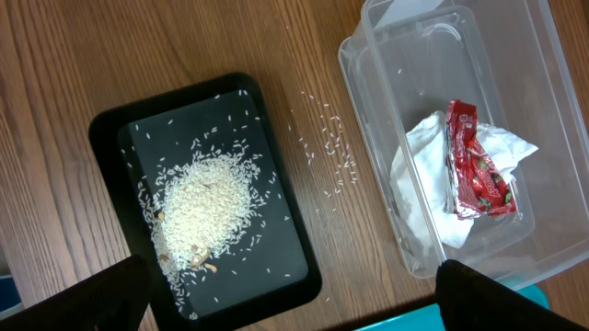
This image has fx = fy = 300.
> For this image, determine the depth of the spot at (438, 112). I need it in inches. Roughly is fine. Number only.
14
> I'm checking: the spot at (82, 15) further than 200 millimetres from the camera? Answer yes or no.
Yes
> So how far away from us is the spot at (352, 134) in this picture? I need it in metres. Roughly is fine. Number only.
0.38
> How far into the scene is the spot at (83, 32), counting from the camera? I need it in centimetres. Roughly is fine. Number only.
34
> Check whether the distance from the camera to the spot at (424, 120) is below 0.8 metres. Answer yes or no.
Yes
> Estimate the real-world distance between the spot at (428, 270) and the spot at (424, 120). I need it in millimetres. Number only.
195
